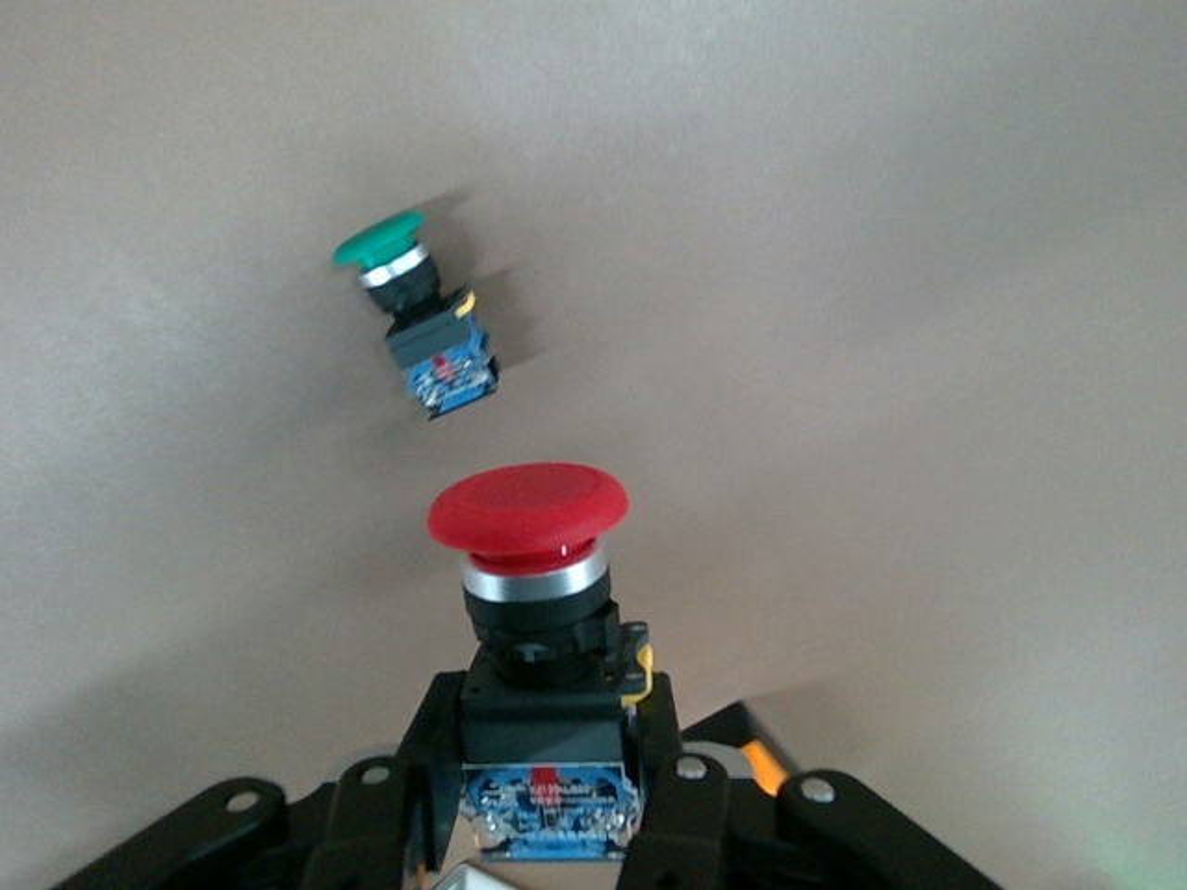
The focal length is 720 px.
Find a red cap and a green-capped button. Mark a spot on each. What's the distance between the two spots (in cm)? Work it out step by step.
Red cap: pixel (525, 518), depth ≈ 14.0 cm
Green-capped button: pixel (390, 240), depth ≈ 27.3 cm
Difference across the image ≈ 11.4 cm
Depth difference = 27.3 - 14.0 = 13.3 cm
Total distance = sqrt(difference across the image^2 + depth difference^2) = sqrt(11.4^2 + 13.3^2) = 17.5 cm
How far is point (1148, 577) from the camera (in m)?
0.394
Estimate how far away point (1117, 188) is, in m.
0.305
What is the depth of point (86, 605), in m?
0.370
